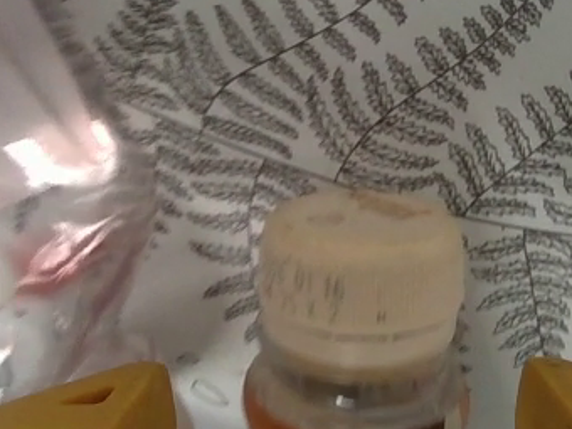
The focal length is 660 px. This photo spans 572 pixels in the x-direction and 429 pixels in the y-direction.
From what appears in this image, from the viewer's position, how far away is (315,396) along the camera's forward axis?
9.9 cm

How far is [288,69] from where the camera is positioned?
11.1cm

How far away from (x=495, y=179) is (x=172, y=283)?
6.4 cm

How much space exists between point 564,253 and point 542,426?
0.05 m

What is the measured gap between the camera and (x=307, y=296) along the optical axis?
3.74 inches

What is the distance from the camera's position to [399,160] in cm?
11.6

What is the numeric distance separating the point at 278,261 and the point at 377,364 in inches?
0.80

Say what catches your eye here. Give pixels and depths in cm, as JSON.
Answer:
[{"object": "brown-label bottle", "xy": [357, 288], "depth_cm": 9.3}]

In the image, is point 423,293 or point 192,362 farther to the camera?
point 192,362

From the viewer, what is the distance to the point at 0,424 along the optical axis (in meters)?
0.08

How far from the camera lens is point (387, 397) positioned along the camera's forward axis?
0.321ft

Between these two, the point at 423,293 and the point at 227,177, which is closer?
the point at 423,293

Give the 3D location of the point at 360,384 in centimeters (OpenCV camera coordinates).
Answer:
(1.1, 2.4, 9.7)

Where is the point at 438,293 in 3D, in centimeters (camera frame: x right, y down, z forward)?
(2.2, 1.1, 9.5)

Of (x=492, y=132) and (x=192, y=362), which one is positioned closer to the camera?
(x=492, y=132)

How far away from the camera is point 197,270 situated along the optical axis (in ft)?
0.42

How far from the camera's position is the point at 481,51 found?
10.6 centimetres
